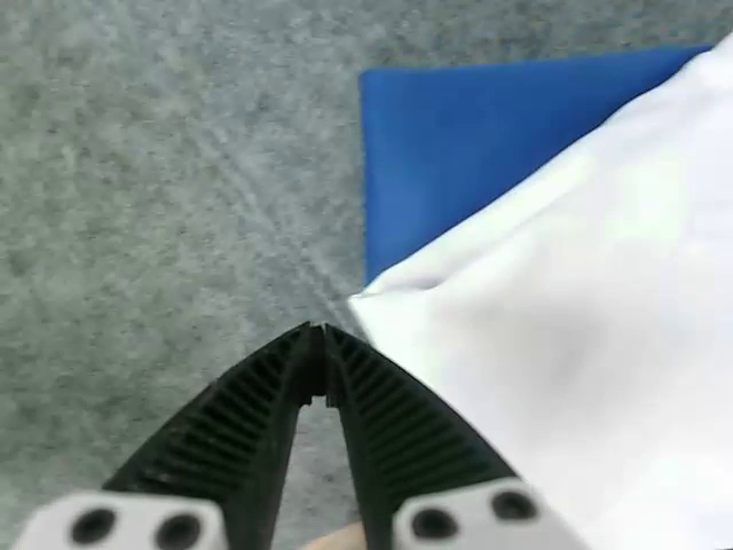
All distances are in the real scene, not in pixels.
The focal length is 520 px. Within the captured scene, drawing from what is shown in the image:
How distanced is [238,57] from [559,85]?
0.391 ft

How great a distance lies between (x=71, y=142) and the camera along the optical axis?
216mm

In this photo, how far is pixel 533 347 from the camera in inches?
6.43

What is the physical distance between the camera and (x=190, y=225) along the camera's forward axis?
0.713 ft

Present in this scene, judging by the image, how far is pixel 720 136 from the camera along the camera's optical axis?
0.147 meters

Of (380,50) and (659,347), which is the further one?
(380,50)

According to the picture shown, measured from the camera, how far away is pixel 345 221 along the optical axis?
21.1cm

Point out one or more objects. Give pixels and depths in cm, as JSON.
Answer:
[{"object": "folded white shirt", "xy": [572, 331], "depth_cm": 16.2}, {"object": "folded blue shirt", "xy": [482, 139], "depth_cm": 17.7}]

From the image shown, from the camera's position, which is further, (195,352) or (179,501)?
(195,352)

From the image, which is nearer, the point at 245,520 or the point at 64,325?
the point at 245,520

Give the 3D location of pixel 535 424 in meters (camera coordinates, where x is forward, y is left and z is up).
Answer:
(0.171, -0.057, -0.051)

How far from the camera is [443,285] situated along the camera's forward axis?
0.156m

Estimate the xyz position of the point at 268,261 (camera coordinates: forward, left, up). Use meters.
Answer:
(0.217, 0.038, 0.003)

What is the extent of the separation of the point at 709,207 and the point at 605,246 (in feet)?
0.100

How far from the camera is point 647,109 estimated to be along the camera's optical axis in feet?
0.506

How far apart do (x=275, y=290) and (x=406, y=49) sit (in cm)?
10.9

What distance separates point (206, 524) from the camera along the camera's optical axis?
0.075 meters

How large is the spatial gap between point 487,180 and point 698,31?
0.099m
